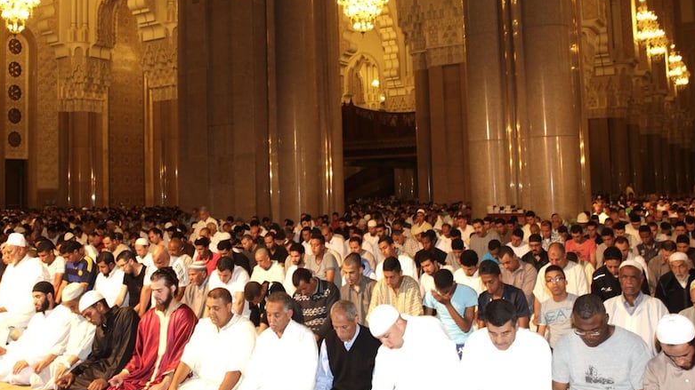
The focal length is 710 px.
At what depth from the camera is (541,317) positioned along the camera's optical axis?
5.22m

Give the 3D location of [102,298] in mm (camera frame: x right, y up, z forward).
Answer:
(-2059, -870, 5856)

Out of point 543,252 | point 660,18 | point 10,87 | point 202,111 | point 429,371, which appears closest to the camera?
point 429,371

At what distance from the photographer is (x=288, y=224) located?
425 inches

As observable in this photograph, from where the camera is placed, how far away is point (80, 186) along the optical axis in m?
22.0

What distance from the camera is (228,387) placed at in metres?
4.66

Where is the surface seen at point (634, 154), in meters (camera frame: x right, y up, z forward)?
(9.54, 1.37, 24.86)

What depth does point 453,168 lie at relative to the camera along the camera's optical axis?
16.6 metres

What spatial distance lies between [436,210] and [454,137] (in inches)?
115

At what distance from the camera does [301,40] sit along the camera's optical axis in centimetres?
1203

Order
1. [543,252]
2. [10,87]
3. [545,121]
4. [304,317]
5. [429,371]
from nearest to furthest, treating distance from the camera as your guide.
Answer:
[429,371] → [304,317] → [543,252] → [545,121] → [10,87]

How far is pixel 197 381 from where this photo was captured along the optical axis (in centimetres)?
493

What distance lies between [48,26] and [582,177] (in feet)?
59.3

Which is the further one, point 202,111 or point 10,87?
point 10,87

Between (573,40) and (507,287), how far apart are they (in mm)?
6256

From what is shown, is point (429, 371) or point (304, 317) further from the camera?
point (304, 317)

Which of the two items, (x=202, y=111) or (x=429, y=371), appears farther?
(x=202, y=111)

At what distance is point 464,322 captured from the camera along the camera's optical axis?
17.5 feet

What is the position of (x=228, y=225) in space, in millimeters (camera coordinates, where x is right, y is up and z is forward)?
(-1814, -460, 10725)

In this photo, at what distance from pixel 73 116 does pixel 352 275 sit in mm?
18398

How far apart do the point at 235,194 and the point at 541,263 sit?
6.28 metres

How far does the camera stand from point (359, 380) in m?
4.64

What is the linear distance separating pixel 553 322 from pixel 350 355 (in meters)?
1.50
